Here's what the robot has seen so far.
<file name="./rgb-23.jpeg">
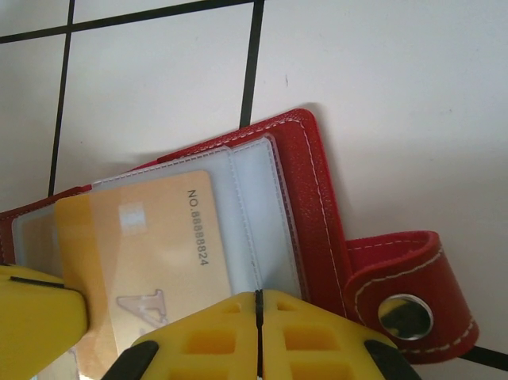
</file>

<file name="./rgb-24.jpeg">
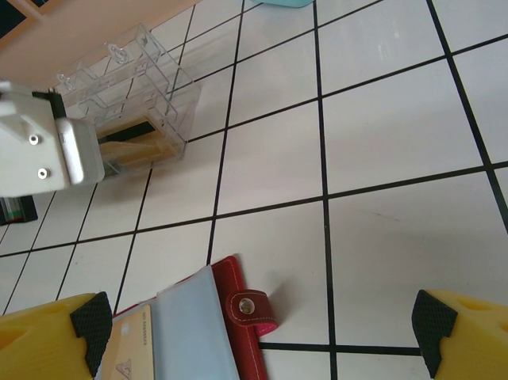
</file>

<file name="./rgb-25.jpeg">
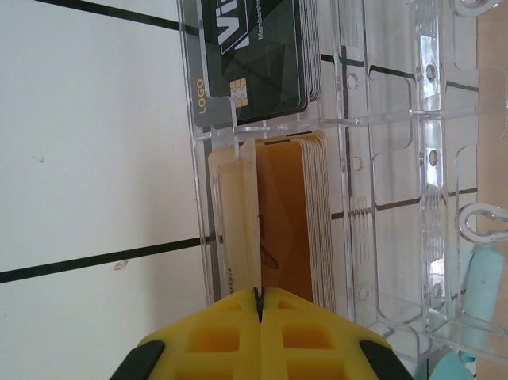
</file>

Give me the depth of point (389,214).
234 mm.
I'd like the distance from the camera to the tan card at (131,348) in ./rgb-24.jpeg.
240 mm.
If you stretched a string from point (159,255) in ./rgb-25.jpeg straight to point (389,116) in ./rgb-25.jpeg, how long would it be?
188 mm.
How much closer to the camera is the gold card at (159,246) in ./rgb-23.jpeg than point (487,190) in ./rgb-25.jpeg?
234 mm.
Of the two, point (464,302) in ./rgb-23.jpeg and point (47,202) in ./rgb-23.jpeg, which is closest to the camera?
Point (464,302) in ./rgb-23.jpeg.
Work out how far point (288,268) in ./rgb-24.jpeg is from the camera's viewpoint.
218 mm.
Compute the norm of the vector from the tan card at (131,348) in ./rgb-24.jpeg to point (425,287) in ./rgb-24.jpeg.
213 mm.
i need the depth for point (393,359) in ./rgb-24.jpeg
165 mm.
